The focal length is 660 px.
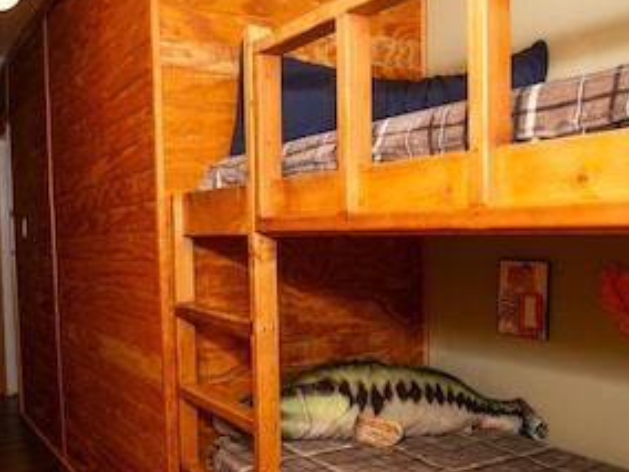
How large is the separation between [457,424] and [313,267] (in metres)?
0.76

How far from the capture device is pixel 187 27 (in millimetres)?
2214

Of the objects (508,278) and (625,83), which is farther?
(508,278)

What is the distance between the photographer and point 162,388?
2.17 m

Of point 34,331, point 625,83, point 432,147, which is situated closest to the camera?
point 625,83

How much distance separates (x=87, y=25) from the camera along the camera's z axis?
2.73 meters

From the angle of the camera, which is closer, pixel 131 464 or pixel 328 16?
pixel 328 16

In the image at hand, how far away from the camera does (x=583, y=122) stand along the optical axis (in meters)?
1.06

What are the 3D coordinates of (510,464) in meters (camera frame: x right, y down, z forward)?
(0.59, 0.70, 2.04)

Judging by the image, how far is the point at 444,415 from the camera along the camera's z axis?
7.63ft

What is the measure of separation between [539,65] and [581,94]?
1324 mm

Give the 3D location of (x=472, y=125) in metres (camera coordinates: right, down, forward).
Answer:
(0.25, -0.18, 1.11)

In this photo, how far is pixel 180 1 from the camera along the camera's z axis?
2199 millimetres

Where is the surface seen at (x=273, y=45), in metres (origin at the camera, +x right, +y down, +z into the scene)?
(-0.10, -0.46, 1.62)

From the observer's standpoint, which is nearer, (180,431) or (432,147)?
(432,147)

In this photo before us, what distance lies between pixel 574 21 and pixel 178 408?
184 cm

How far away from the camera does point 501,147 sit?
1.10 meters

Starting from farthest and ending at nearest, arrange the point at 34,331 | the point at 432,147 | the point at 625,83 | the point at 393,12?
the point at 34,331 → the point at 393,12 → the point at 432,147 → the point at 625,83

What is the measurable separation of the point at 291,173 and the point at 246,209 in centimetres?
15

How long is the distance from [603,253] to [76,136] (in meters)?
2.21

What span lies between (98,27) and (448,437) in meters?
2.04

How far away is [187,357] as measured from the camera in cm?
213

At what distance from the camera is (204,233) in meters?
1.99
